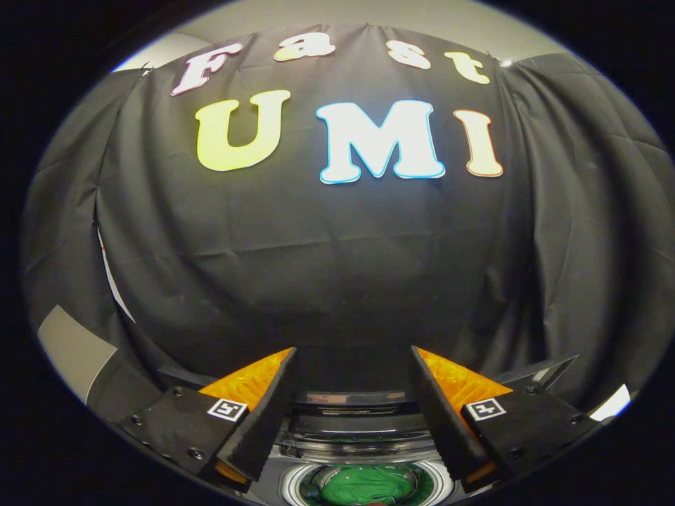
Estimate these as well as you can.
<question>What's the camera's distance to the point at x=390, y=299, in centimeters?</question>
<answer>72.0 cm</answer>
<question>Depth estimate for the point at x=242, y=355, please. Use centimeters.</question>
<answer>75.5 cm</answer>
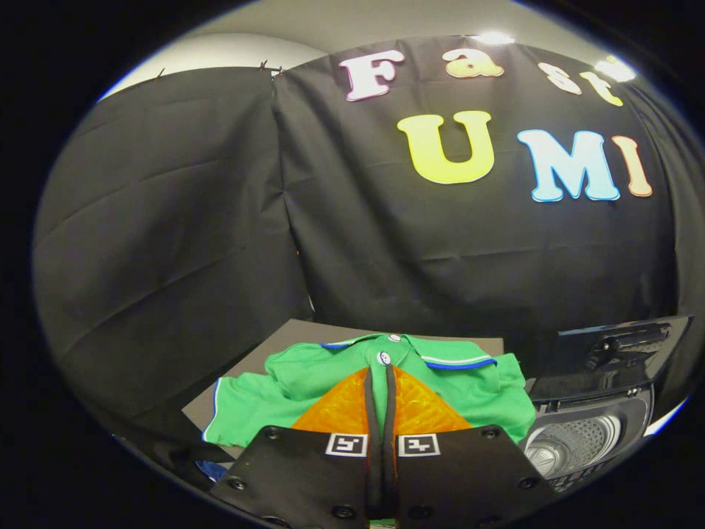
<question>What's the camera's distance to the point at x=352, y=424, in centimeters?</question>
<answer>7.8 cm</answer>
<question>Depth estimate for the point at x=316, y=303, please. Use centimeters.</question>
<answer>98.4 cm</answer>
